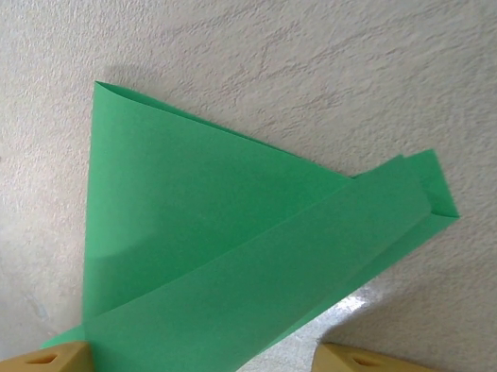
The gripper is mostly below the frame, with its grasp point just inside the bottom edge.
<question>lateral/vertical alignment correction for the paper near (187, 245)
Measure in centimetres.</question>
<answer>Left: 0.5 centimeters / up: 2.6 centimeters.</answer>
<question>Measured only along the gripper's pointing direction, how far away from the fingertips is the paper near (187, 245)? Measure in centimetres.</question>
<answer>Approximately 1.2 centimeters.</answer>
